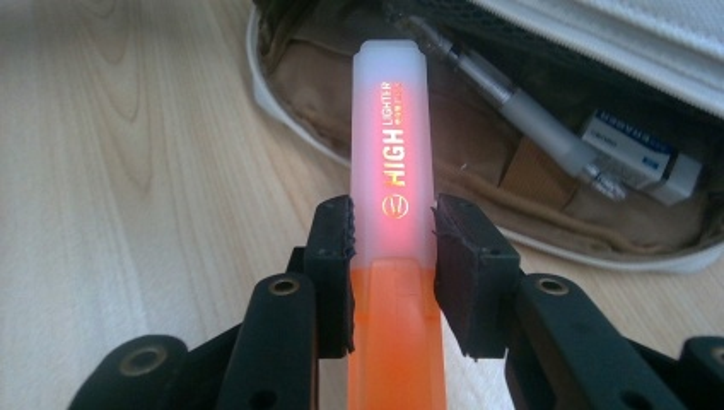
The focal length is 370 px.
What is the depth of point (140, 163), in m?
0.17
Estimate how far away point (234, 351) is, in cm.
5.3
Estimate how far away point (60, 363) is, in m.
0.13
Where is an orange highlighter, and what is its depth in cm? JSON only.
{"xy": [395, 359], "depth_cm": 7.4}
